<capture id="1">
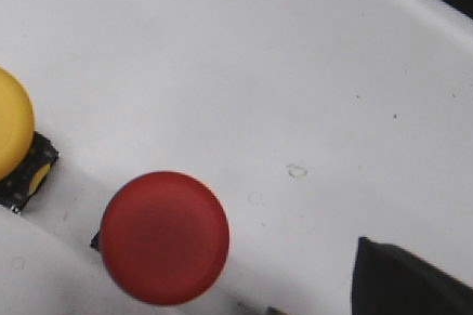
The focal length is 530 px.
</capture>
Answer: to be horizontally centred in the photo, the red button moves right.
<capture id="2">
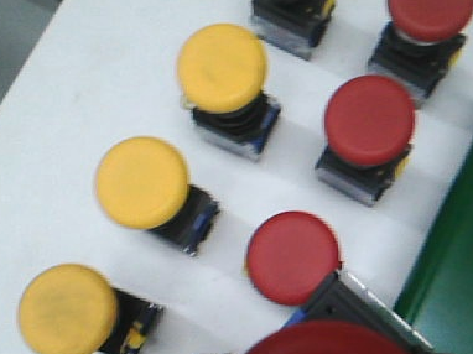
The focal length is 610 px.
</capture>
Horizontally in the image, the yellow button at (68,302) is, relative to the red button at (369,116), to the left.
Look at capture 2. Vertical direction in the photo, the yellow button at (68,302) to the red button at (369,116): up.
